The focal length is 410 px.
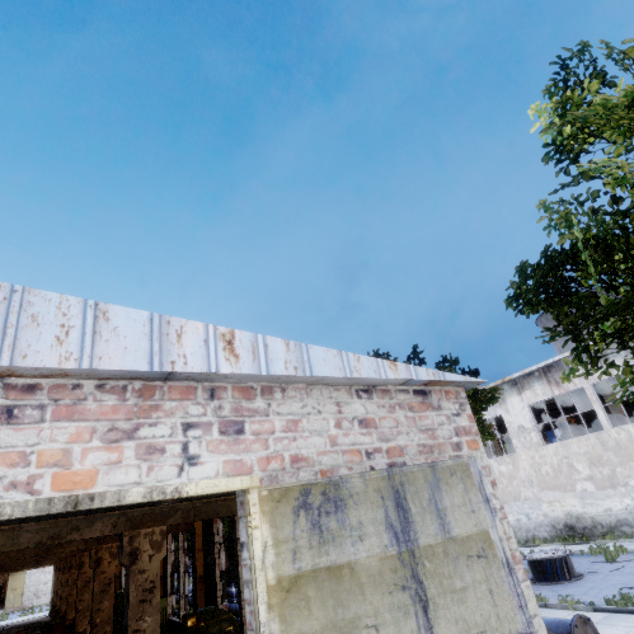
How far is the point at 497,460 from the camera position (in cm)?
2811

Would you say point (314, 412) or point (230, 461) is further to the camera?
point (314, 412)

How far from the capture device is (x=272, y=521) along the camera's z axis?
11.9ft

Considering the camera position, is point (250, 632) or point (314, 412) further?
point (314, 412)

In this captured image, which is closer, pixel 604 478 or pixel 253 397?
pixel 253 397

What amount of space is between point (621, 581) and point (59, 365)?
18.9 m

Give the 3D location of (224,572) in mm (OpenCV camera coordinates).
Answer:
(-2856, 7886, 12429)

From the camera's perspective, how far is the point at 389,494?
13.6 ft

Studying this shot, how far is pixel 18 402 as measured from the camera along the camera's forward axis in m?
3.15

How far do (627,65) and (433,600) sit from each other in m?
9.36

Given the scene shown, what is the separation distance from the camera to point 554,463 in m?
25.0

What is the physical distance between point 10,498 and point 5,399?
0.74 metres

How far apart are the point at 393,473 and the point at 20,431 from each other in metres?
3.38

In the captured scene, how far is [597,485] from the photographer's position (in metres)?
22.9

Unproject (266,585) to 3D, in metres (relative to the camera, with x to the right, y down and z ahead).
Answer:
(-0.43, 2.25, 3.38)

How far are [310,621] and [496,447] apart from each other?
32.2 m

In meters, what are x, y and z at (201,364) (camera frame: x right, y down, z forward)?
(-1.09, 0.45, 3.82)

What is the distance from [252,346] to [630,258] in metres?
5.71

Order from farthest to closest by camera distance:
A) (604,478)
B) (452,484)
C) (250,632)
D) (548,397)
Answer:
(548,397)
(604,478)
(452,484)
(250,632)

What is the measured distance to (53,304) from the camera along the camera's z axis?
3.39 m

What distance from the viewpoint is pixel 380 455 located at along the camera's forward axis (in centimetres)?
471

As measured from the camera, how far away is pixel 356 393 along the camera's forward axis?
4955mm

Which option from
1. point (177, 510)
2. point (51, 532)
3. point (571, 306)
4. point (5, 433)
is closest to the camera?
point (5, 433)
